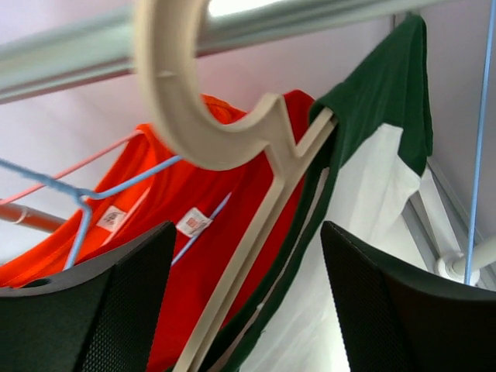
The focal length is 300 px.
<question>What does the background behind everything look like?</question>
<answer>It is a plain, pale wall or panel with a whitish-grey tone.</answer>
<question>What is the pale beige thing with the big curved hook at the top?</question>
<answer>It is a clothes hanger.</answer>
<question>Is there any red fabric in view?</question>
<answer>Yes, there is bright red fabric hanging behind the pale hanger.</answer>
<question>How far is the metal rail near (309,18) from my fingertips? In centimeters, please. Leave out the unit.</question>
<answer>9.5</answer>
